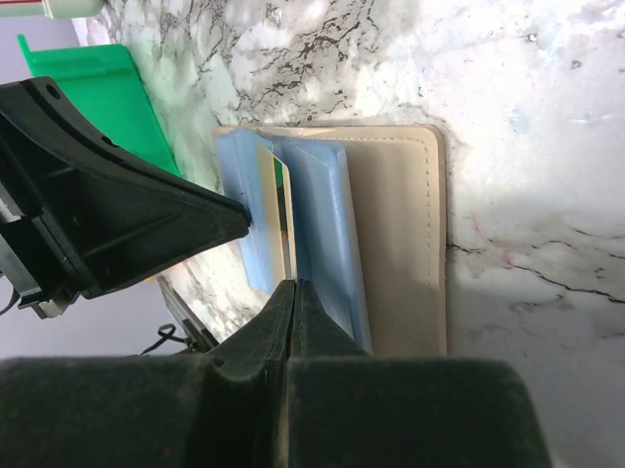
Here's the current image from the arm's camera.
Input: Depth of pixel x=557, y=121 from the viewer? Use mm.
Output: 74
Input: What depth does the camera see pixel x=112, y=33 at? Use mm.
Output: 383
Input: How much distance separates the camera from pixel x=424, y=362? Use mm.
Output: 33
Input: Check whether the distance from the camera to pixel x=91, y=307 exceeds 940 mm.
Output: no
Input: Estimate the true distance between pixel x=112, y=33 and pixel x=407, y=134. Use mm.
Output: 397
Input: How far away from the viewer does pixel x=407, y=134 sit? Use mm.
Output: 104
Input: Compute the depth of pixel x=338, y=172 in camera coordinates. Use mm.
Output: 108
Input: is pixel x=561, y=429 closer than 61 mm to the camera
Output: no
